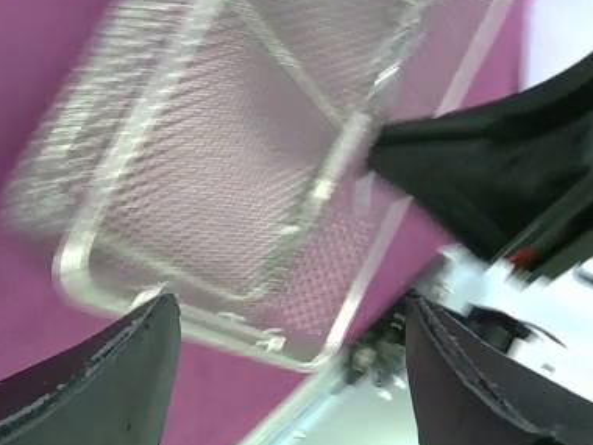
> Check whether the distance from the camera to the surface at 361,395 is below 30 centimetres. Return a boolean.
false
> Depth comparison between the surface at 417,156 and the surface at 7,420: which is farther?
the surface at 417,156
> I'd like the distance from the camera to the surface at 376,69. Round it. Say it as you would aloud.
forty-nine centimetres
> what is distance of the surface at 52,141 to the camera
Round it. Say it as you would aloud.
thirty centimetres
> How distant is the surface at 167,161 from the surface at 7,420? Round it. Say it as you would aloud.
twenty-nine centimetres
